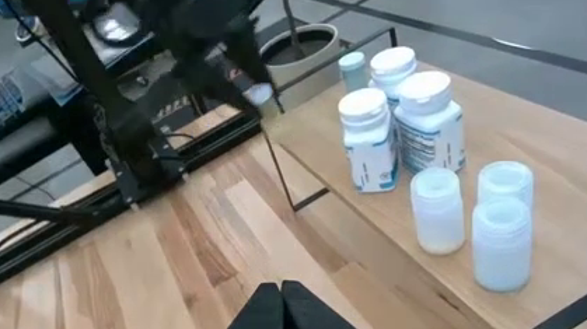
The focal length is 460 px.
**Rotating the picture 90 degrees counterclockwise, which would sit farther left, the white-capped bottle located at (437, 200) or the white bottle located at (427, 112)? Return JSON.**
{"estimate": "the white bottle"}

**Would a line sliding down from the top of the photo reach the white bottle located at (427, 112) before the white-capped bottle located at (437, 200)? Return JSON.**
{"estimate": "yes"}

